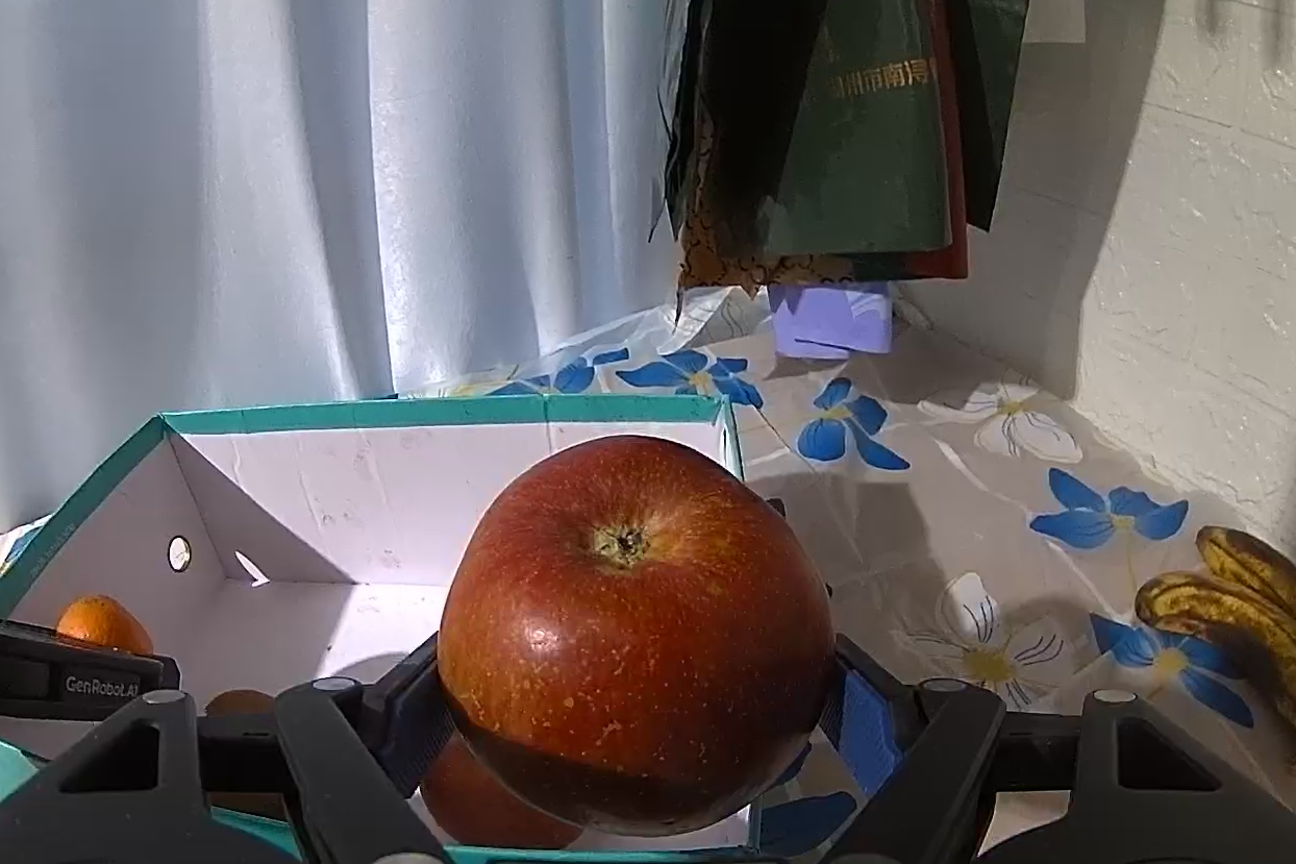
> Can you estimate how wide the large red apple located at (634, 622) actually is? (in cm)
5.8 centimeters
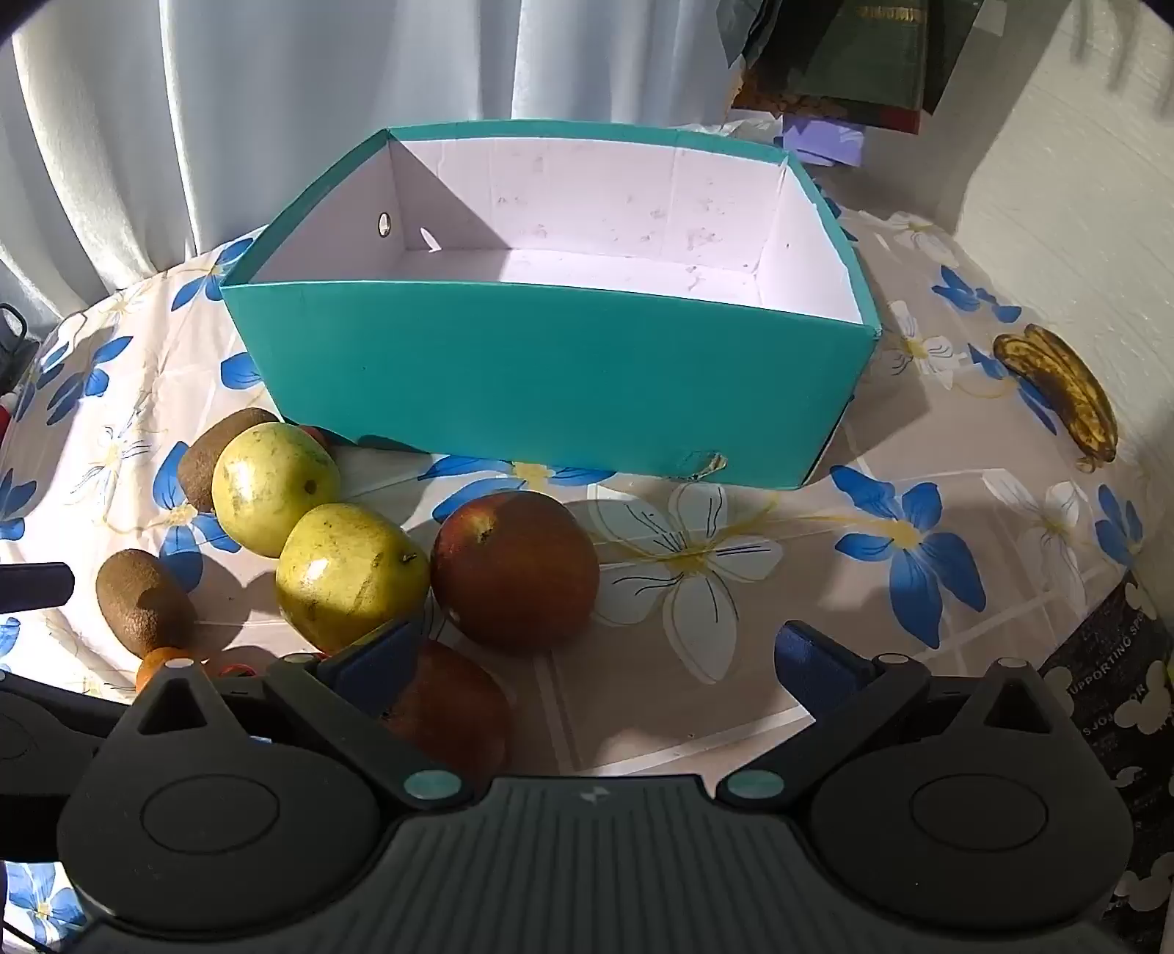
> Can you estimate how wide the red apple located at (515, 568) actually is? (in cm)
6.3 centimeters
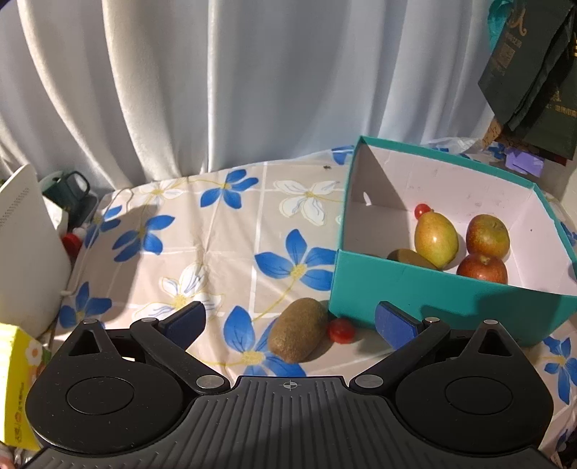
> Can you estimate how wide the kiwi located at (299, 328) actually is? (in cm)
4.3 centimeters
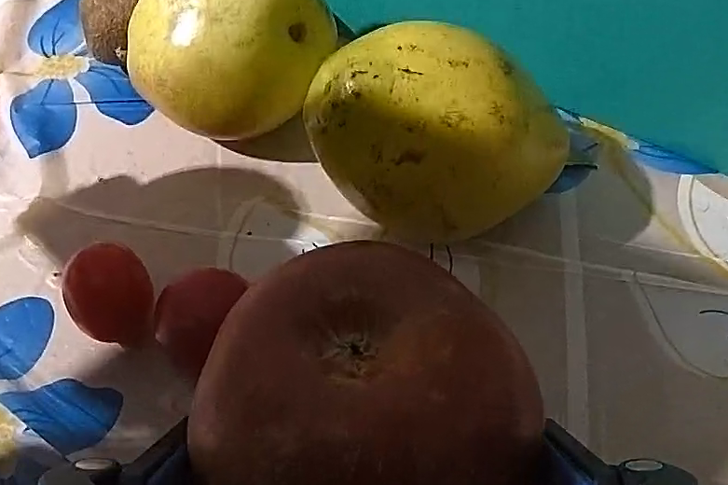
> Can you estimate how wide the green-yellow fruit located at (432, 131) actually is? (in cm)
5.5 centimeters
